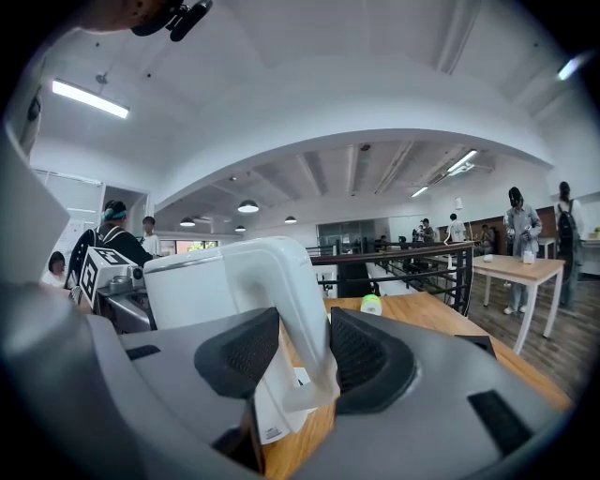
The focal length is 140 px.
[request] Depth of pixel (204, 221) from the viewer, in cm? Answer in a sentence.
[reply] Along the camera's viewing axis, pixel (204, 221) is 506.3 centimetres out.
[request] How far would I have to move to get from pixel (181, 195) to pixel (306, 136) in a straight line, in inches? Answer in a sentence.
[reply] Pixel (181, 195) and pixel (306, 136) sit about 89.8 inches from each other.
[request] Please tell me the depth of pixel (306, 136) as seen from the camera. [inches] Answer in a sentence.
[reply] The camera sees pixel (306, 136) at a depth of 49.7 inches.
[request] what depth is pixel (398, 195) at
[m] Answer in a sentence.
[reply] Relative to the camera, pixel (398, 195) sits at a depth of 5.426 metres.
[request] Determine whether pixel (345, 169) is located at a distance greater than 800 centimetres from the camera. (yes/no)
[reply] no
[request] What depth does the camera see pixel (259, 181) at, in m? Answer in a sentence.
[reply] From the viewpoint of this photo, pixel (259, 181) is 4.698 metres away.
